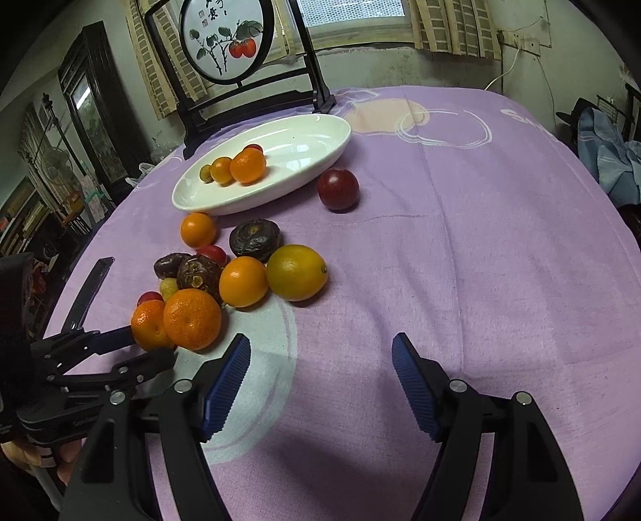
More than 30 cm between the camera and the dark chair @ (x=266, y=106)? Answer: yes
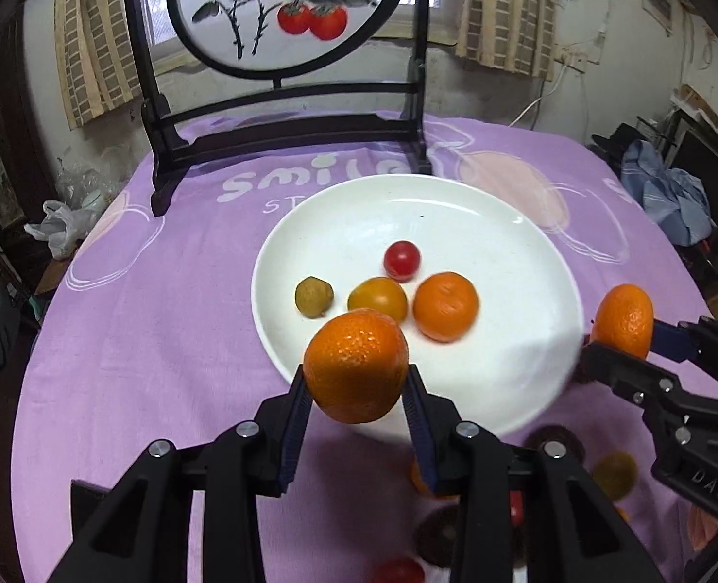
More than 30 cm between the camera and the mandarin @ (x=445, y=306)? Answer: no
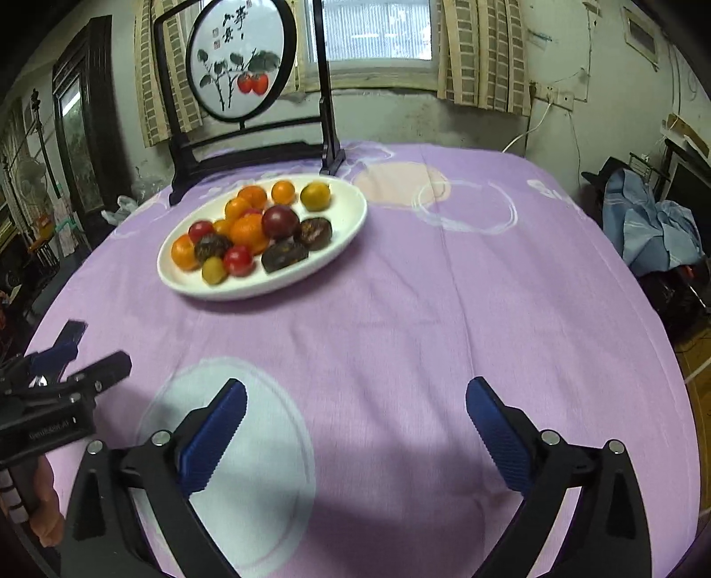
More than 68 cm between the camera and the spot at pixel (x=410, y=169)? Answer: no
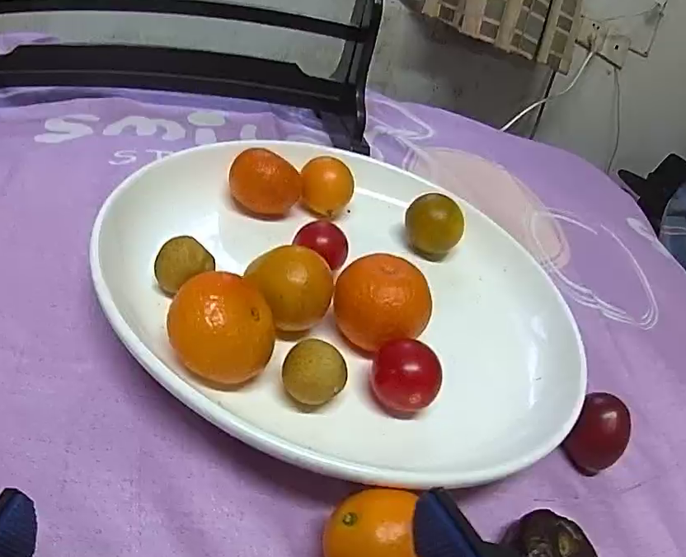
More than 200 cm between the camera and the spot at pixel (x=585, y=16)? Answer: no
